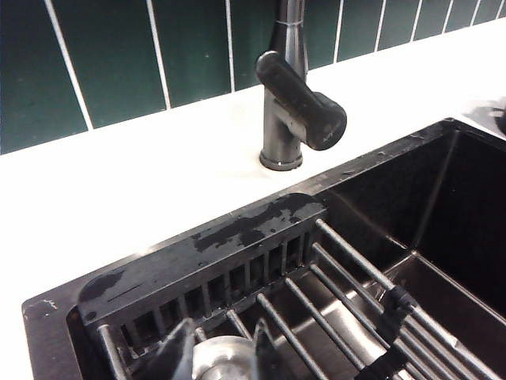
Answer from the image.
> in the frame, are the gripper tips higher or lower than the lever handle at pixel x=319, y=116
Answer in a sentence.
The gripper tips are lower in the frame.
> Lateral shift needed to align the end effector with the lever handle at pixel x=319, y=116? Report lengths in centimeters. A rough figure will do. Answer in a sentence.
Lining my fingers up with the lever handle at pixel x=319, y=116 takes a sideways move of 5 centimeters right.
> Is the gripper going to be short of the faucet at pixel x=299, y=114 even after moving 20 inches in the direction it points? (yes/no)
no
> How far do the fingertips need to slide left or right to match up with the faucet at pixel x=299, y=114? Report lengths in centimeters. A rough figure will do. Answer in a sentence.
To be in line with the faucet at pixel x=299, y=114, the fingertips should slide 4 centimeters right.
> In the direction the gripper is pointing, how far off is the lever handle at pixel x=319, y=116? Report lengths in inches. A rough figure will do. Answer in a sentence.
Counting only the direction the gripper points, the lever handle at pixel x=319, y=116 is ahead of the jaw tips by 8 inches.
